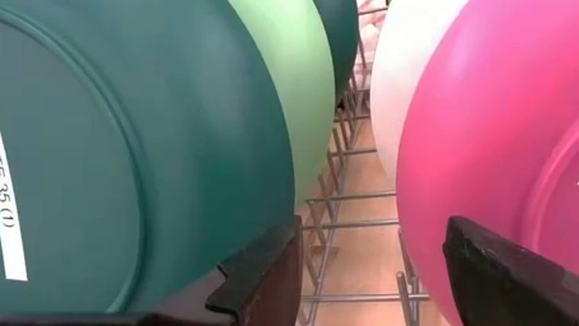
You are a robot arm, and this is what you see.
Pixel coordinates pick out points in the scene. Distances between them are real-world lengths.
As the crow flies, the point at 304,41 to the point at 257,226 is 10.5 cm.
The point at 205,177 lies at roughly 16.0 cm from the camera.
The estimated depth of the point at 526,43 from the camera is 9.4 cm.
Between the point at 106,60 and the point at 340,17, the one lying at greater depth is the point at 340,17.
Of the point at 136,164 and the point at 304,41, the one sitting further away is the point at 304,41.
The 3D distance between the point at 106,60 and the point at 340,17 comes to 22.0 cm.
